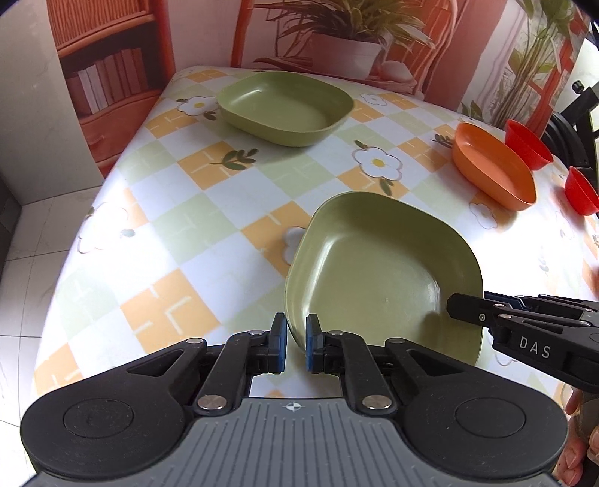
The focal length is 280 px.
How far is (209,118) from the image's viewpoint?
0.311m

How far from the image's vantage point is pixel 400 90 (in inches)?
20.37

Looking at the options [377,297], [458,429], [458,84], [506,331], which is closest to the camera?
[458,429]

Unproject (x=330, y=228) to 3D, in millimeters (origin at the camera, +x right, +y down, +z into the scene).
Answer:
(27, -19, 210)

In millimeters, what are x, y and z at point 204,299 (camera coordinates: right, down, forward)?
(-65, 34, 195)

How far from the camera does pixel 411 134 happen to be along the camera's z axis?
34.7 cm

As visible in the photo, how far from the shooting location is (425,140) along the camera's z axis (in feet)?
1.133

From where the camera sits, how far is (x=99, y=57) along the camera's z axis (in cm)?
31.8

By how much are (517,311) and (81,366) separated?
0.303m

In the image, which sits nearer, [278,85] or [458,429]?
[458,429]

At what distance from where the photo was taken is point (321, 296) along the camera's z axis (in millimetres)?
191

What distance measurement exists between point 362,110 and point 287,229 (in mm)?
251

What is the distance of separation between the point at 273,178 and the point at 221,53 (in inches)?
14.17

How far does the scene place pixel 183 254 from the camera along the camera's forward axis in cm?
21.1

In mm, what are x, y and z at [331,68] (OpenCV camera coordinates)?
(73, -358, 457)

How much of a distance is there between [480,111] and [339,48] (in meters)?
0.447

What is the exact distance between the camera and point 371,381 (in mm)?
68

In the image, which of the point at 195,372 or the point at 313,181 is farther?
the point at 313,181

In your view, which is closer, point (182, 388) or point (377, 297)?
point (182, 388)

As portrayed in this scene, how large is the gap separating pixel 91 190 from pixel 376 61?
1.067 meters

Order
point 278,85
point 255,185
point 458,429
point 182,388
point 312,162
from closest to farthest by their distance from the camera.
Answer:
point 458,429 → point 182,388 → point 255,185 → point 312,162 → point 278,85

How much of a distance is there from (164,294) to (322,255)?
0.122m

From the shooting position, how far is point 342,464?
41mm
